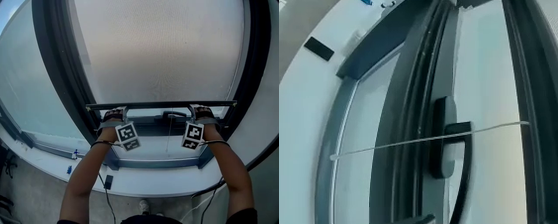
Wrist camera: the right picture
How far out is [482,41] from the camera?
0.926 feet

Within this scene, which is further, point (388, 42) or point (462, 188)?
point (388, 42)

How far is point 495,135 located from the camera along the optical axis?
0.584 ft

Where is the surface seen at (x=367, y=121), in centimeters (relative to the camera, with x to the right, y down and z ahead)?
(-19.7, 3.2, 61.8)

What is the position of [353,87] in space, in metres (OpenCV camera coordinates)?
(-0.352, -0.134, 0.874)

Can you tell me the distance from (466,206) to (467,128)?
9.3cm

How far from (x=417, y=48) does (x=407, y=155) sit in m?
0.183

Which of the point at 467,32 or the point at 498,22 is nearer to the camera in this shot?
the point at 498,22

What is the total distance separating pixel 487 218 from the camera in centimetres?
13.9

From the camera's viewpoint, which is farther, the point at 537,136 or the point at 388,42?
the point at 388,42

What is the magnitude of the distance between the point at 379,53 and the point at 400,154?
610 millimetres

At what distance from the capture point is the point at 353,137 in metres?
0.673

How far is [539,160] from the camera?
0.065m

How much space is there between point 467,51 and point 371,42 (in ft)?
1.576

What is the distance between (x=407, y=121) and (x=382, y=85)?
461 mm

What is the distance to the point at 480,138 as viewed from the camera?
19.2 centimetres

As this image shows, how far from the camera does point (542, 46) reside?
9.0 centimetres

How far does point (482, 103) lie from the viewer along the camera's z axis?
216 mm

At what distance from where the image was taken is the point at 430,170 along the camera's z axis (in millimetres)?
187

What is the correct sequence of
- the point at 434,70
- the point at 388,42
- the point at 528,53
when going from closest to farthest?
the point at 528,53
the point at 434,70
the point at 388,42

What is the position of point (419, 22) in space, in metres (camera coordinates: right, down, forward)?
(-0.009, -0.206, 0.348)

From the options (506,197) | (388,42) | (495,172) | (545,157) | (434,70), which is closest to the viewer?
(545,157)
